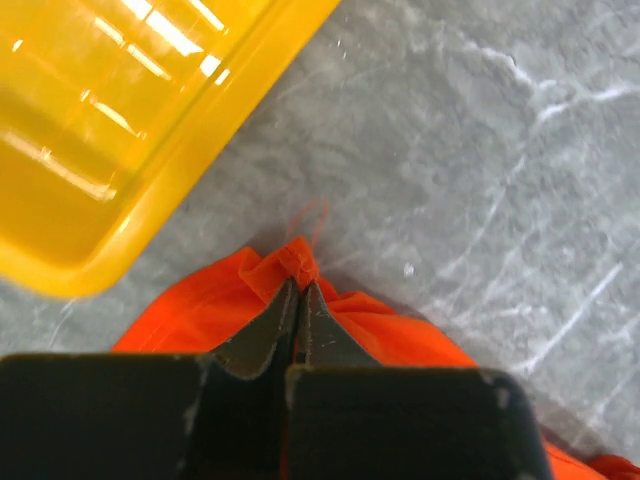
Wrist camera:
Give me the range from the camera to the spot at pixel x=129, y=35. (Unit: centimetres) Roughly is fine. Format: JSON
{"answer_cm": 15}
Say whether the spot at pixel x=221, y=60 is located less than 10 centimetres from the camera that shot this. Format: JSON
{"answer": false}
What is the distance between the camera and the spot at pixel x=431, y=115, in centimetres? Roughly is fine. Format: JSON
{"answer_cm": 20}
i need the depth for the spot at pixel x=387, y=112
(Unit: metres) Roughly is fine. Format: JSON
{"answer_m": 0.19}
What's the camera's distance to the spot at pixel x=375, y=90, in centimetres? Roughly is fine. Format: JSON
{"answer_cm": 19}
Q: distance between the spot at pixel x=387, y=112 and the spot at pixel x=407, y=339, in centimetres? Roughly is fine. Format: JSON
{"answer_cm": 13}
